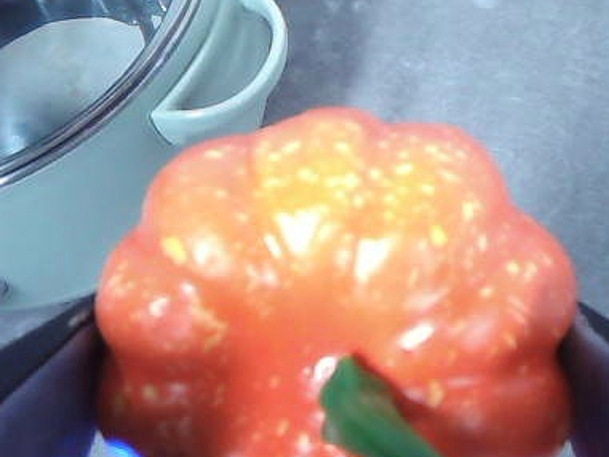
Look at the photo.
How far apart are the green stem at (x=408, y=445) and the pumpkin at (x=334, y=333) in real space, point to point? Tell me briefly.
Around 1.9cm, point to point.

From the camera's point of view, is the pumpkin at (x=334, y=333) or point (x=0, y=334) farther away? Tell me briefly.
Point (x=0, y=334), I'd say.

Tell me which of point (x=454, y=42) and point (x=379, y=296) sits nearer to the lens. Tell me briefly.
Point (x=379, y=296) is nearer.

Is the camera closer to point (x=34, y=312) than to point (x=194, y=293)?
No.

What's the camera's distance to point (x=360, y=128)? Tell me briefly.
Its depth is about 11.1cm.

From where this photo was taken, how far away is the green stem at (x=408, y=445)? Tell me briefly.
It's roughly 8.5cm from the lens.

